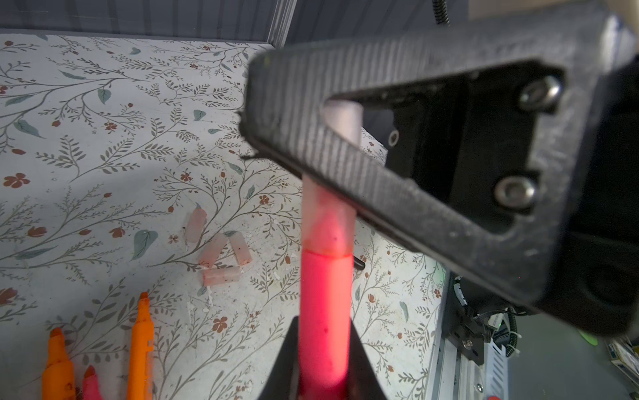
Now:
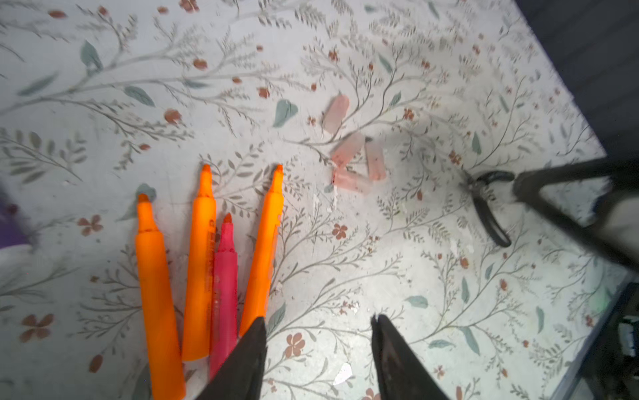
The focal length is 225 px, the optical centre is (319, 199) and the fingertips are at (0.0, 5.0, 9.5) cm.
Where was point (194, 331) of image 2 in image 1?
out of view
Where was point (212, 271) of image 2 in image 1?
out of view
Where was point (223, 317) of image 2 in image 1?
out of view
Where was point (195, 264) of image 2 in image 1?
out of view
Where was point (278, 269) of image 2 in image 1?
[159, 393]
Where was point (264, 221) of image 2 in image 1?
[134, 354]
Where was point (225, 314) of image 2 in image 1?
out of view
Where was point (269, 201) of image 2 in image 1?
[136, 332]
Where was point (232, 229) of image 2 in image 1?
[97, 381]
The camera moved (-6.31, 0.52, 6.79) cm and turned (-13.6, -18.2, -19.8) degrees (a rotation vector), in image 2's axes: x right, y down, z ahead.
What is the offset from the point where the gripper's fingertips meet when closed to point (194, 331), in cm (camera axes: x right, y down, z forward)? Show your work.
Match in image 1: out of view, so can't triangulate
Depth by eye ~ 13.2 cm
Right of the camera ~ -7.4 cm
Down from the camera ~ 7.3 cm
Offset = (right, down, depth) - fingertips = (-7.4, 7.3, 13.2) - (0.0, 5.0, 9.5) = (-7.4, 2.3, 3.7) cm
Between the fingers? no
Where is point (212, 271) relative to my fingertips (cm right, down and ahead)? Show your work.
Match in image 1: out of view, so can't triangulate
Depth by eye ~ 14.8 cm
Right of the camera ~ -7.0 cm
Down from the camera ~ 4.5 cm
Offset = (right, down, depth) - fingertips = (-7.0, 4.5, 14.8) - (0.0, 5.0, 9.5) = (-7.0, -0.5, 5.3) cm
Between the fingers? no
